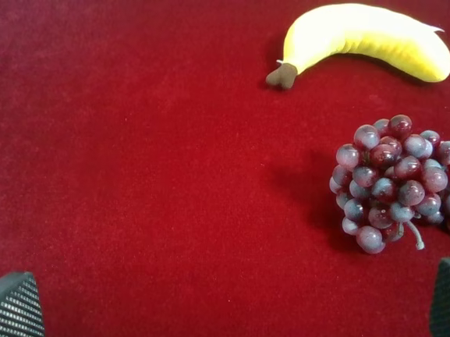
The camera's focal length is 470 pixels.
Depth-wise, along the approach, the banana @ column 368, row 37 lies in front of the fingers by 16.0 inches.
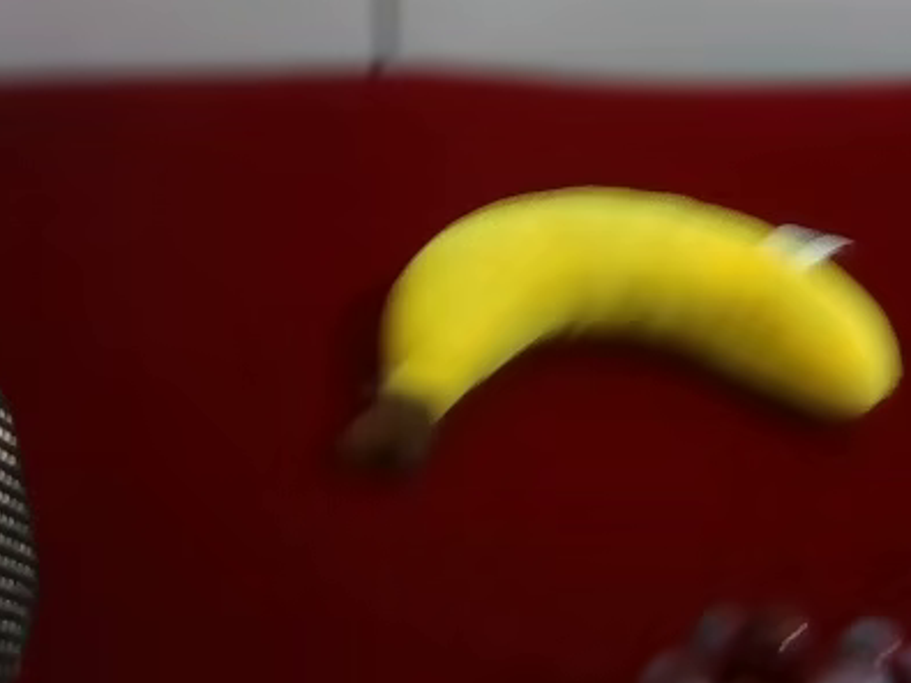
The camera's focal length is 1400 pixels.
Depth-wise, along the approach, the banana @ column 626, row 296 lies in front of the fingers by 12.5 inches.
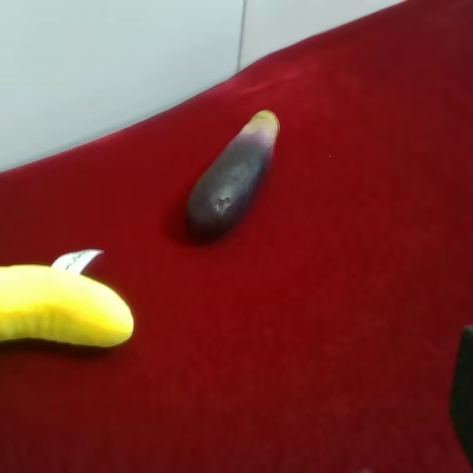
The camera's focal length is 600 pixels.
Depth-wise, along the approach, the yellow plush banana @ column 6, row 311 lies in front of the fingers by 8.7 inches.
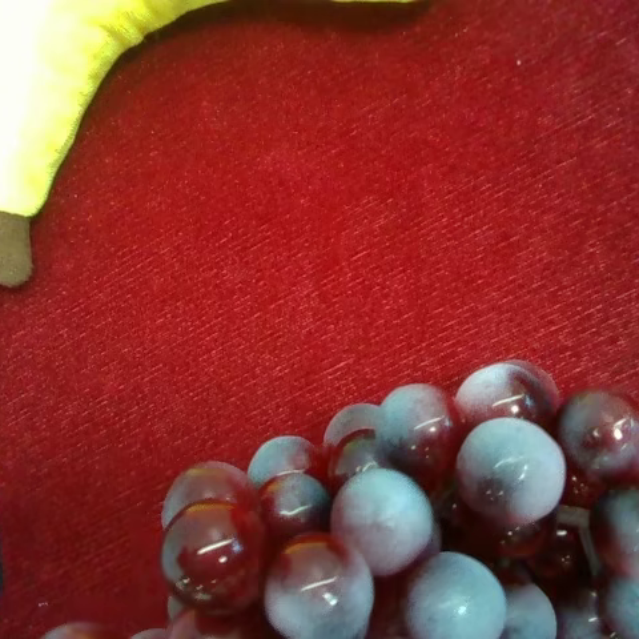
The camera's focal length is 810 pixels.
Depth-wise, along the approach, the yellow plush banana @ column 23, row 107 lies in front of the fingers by 5.5 inches.
